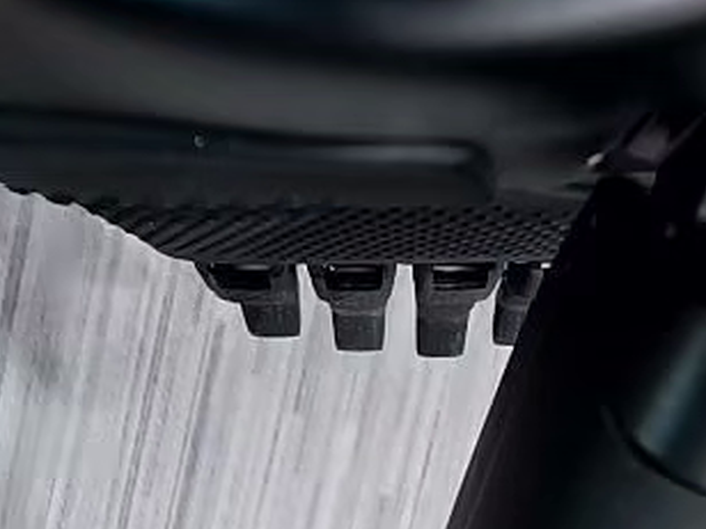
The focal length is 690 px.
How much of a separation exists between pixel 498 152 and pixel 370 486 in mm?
922

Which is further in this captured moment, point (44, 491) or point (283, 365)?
point (283, 365)

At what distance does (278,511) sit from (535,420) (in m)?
0.818

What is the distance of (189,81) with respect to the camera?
5.9 cm

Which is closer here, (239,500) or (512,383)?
(512,383)

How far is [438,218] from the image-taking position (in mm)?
86

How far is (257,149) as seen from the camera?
66 millimetres

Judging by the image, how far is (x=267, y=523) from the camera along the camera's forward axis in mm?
808

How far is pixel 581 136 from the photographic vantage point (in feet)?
0.188

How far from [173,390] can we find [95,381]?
0.081 meters

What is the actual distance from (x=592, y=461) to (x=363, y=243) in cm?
5.1

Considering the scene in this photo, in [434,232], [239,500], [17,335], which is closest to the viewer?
[434,232]

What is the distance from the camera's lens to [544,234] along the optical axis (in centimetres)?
9.3

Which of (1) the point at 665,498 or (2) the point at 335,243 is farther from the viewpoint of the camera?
(2) the point at 335,243

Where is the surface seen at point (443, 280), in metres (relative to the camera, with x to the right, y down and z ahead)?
(0.018, 0.004, 0.143)

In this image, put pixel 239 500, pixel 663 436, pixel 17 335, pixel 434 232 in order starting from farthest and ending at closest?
pixel 239 500
pixel 17 335
pixel 434 232
pixel 663 436

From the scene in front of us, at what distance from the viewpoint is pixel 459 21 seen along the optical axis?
0.166ft

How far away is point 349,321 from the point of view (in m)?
0.178

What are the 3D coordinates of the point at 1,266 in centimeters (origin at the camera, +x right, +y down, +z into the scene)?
(-28.4, 0.6, 59.6)

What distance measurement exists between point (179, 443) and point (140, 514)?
8.1 cm

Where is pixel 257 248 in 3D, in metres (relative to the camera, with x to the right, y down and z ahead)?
(-0.014, -0.002, 0.103)

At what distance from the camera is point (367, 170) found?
6.6 centimetres

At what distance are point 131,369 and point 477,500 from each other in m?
0.658
